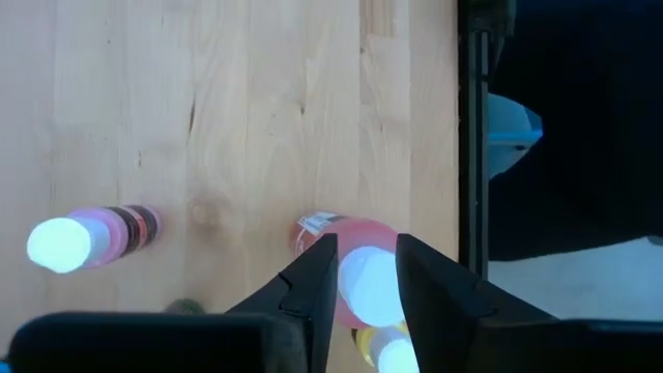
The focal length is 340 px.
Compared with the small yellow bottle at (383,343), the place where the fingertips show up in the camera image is higher.
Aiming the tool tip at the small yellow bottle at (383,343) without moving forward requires 1.8 cm right and 9.5 cm down.
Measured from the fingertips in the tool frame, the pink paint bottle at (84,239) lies 13.2 cm left, 2.3 cm down and 4.7 cm forward.
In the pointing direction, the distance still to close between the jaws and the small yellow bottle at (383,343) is 5.6 cm.
